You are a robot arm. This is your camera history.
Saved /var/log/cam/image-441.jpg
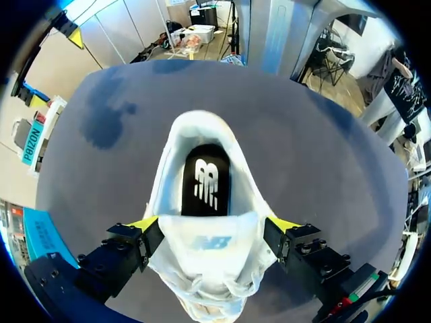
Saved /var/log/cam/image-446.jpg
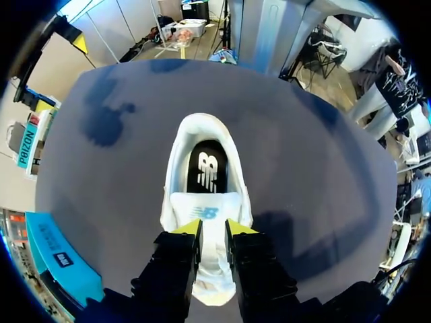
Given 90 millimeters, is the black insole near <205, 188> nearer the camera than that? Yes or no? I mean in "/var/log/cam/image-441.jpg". no
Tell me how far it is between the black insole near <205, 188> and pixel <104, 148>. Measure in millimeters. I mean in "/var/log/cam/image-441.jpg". Estimated: 263 millimeters.
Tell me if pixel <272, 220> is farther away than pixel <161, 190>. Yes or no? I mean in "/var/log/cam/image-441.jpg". no
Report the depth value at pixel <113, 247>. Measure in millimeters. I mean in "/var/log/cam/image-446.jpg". Roughly 214 millimeters from the viewpoint.
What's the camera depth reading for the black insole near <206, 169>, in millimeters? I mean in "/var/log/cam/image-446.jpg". Approximately 194 millimeters.
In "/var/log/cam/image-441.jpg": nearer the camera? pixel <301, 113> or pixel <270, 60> It looks like pixel <301, 113> is nearer.
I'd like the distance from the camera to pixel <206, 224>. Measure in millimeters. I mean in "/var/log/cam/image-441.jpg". Estimated at 92 millimeters.
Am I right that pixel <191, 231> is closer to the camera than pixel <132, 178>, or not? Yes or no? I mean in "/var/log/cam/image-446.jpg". yes
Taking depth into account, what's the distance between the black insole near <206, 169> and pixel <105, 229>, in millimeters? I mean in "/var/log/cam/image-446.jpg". They're about 272 millimeters apart.
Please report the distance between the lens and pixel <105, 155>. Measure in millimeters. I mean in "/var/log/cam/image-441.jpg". About 244 millimeters.
